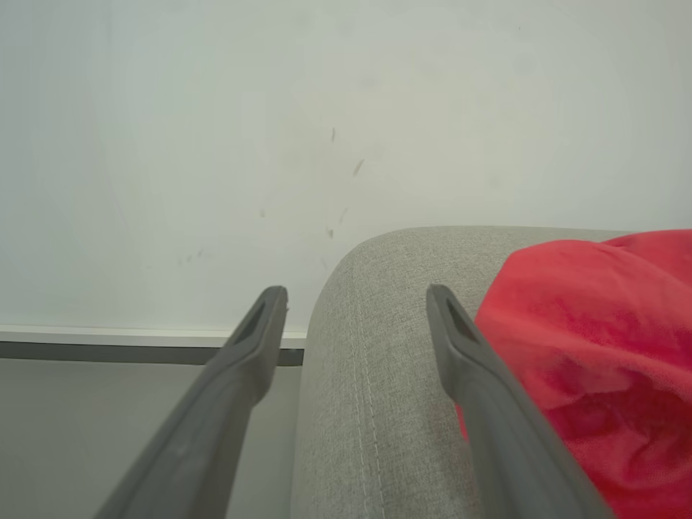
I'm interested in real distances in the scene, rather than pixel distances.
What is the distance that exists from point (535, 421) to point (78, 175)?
0.536m

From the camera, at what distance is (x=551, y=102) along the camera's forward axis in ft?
1.302

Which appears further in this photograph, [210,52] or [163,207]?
[163,207]

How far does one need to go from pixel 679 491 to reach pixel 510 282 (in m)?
0.077

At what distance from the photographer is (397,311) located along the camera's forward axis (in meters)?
0.212

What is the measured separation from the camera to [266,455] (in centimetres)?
45.5

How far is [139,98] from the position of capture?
0.403m

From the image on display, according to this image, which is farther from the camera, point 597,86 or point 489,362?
point 597,86

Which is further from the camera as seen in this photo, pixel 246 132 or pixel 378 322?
pixel 246 132

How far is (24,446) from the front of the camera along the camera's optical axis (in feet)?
1.457

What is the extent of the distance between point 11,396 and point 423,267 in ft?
2.056

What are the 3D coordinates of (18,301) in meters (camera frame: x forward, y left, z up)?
(0.525, 0.478, -0.062)

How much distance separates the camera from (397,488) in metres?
0.125

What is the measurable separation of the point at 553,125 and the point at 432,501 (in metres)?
0.436

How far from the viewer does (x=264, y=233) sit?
47.4cm

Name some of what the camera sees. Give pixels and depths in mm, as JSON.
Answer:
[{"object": "seat", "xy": [369, 404], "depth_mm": 164}, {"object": "dark baseboard", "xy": [87, 349], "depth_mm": 565}]

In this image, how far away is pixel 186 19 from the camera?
37.1cm

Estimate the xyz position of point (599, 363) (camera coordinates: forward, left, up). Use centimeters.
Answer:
(8.5, -6.6, -2.7)
